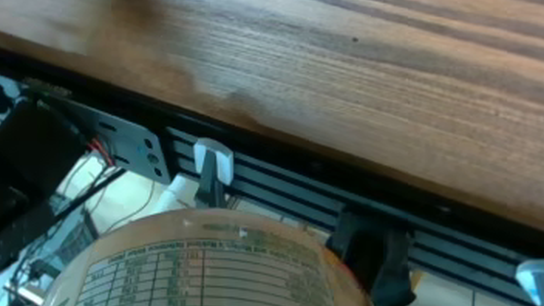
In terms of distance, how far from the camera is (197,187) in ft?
1.183

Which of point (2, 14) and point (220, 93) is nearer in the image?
point (220, 93)

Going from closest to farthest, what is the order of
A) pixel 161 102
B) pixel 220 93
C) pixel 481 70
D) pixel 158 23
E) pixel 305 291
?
pixel 305 291 < pixel 481 70 < pixel 158 23 < pixel 220 93 < pixel 161 102

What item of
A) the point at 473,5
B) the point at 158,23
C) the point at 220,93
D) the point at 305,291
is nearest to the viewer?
the point at 305,291

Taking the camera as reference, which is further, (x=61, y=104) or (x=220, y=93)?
(x=61, y=104)

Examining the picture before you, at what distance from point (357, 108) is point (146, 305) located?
0.744 ft

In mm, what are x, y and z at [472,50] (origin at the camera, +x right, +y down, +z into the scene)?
(82, -42, 224)

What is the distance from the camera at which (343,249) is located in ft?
1.052

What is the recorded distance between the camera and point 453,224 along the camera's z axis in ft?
0.979

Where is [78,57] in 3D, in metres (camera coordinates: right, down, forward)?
(-0.140, -0.069, 0.353)

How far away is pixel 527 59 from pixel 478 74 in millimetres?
20

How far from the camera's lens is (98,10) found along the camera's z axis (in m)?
0.303

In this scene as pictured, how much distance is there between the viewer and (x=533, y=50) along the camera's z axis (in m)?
0.214

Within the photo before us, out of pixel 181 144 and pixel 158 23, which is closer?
pixel 158 23

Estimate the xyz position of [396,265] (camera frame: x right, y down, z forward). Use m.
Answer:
(0.076, 0.071, 0.321)

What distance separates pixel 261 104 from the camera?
1.010ft

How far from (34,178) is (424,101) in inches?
9.87

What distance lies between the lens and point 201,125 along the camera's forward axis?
333 millimetres

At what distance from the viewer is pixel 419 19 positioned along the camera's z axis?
0.730 feet

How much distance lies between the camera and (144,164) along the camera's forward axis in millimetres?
372

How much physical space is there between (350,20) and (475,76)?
0.059 metres

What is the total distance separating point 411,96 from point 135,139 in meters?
0.190

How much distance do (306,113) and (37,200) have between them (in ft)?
0.616
